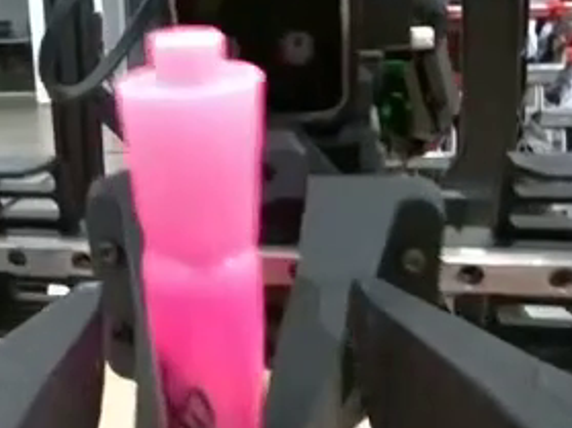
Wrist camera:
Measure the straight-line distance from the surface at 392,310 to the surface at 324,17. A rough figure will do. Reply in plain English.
Around 9 cm, point to point.

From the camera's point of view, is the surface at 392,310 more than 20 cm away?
no

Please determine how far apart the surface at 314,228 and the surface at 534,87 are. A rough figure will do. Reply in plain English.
That's roughly 212 cm.

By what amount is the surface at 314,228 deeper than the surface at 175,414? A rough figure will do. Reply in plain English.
Just about 5 cm.

